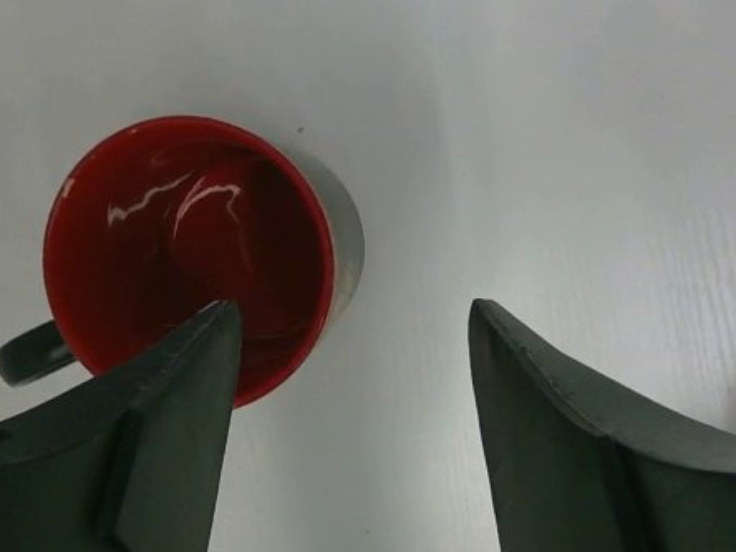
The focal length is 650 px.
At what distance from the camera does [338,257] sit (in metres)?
0.266

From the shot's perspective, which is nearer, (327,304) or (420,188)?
(327,304)

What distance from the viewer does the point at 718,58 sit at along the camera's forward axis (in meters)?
0.297

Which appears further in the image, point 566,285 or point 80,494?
point 566,285

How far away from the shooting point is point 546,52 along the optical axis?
0.998 feet

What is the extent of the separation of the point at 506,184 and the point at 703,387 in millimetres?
134

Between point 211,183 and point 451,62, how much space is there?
131 millimetres

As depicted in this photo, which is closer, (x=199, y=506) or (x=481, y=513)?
(x=199, y=506)

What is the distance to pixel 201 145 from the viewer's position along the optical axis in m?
0.255

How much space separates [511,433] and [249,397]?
130 millimetres

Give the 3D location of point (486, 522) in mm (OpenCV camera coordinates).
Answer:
(59, 123, 333)

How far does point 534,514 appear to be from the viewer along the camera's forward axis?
0.097m

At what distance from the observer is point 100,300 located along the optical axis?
24.6 cm

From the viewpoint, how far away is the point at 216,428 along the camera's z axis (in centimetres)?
12.9

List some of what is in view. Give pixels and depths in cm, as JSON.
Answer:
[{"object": "mug", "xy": [189, 242], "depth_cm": 32.0}]

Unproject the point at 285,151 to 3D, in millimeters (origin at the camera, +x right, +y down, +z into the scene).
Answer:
(-41, -62, 320)

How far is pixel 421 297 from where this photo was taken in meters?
0.324

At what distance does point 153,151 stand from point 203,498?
0.515 ft
